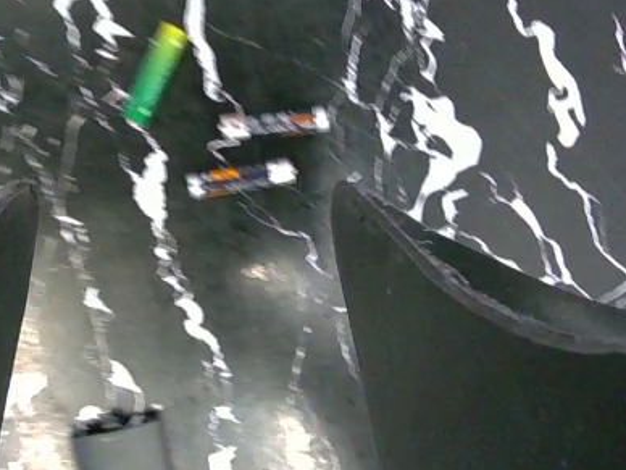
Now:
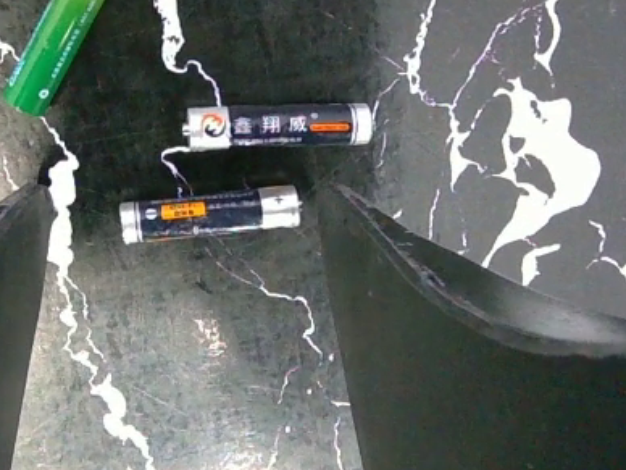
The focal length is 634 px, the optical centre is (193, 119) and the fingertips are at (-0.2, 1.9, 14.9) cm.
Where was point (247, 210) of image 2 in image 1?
[261, 172]
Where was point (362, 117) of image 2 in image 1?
[320, 112]
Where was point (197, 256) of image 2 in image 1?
[237, 209]
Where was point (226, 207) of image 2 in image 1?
[249, 171]
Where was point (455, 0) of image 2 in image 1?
[368, 47]
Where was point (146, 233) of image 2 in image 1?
[203, 190]
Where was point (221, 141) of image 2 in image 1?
[241, 132]
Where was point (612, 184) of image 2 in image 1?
[491, 149]
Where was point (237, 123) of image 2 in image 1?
[250, 122]
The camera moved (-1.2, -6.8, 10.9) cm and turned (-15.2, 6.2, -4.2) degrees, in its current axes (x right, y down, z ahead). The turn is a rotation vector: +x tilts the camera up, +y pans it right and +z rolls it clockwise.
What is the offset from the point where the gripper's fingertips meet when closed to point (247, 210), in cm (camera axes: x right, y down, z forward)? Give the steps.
Match in image 1: (261, 172)
Lens distortion: small
Without the rotation = (261, 172) rotated by (15.2, -6.2, 4.2) degrees = (194, 5)
Disparity in y = 5 - 210 = -205 px
Pixels from centre = 5 - 119 = -114 px
Depth = (focal length * move down - pixels from centre * move ahead) / disparity = (634 * (-6.8) - (-114) * 10.9) / (-205) = (-4311.2 - (-1242.6)) / (-205) = -3068.6 / (-205) = 15.0 cm
Right of the camera = (x - centre x) * depth / focal length = (247 - 193) * 15.0 / 634 = 1.3 cm
Down from the camera = (y - centre y) * depth / focal length = (210 - 119) * 15.0 / 634 = 2.2 cm
From the fingertips = (right, down, depth) - fingertips = (1.3, 2.2, 15.0) - (-0.2, 1.9, 14.9) = (1.5, 0.3, 0.1) cm
Is that point where the fingertips would close? yes
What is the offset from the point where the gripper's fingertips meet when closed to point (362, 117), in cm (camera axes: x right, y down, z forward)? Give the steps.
Match in image 1: (320, 112)
Lens distortion: small
Without the rotation = (320, 112) rotated by (15.2, -6.2, 4.2) degrees = (259, -52)
Disparity in y = -52 - 117 = -169 px
Pixels from centre = -52 - 119 = -171 px
Depth = (focal length * move down - pixels from centre * move ahead) / disparity = (634 * (-6.8) - (-171) * 10.9) / (-169) = (-4311.2 - (-1863.9)) / (-169) = -2447.3 / (-169) = 14.5 cm
Right of the camera = (x - centre x) * depth / focal length = (362 - 193) * 14.5 / 634 = 3.9 cm
Down from the camera = (y - centre y) * depth / focal length = (117 - 119) * 14.5 / 634 = 0.0 cm
From the fingertips = (right, down, depth) - fingertips = (3.9, 0.0, 14.5) - (-0.2, 1.9, 14.9) = (4.1, -1.9, -0.4) cm
Is that point where the fingertips would close? maybe
